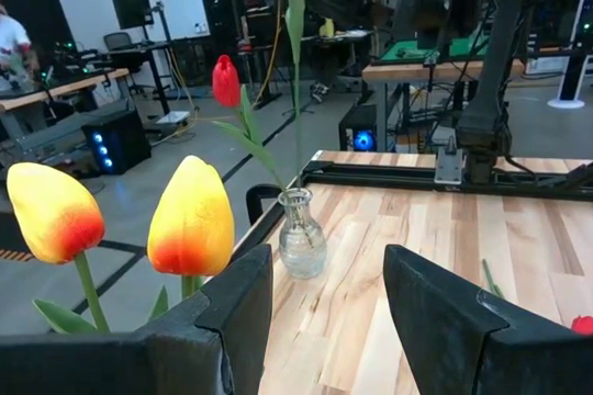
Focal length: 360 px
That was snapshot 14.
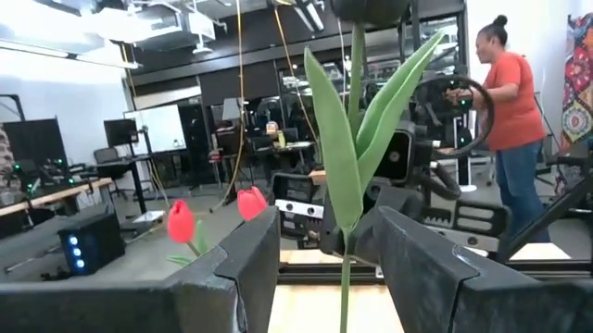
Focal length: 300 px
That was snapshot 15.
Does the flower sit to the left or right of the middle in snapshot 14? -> Left.
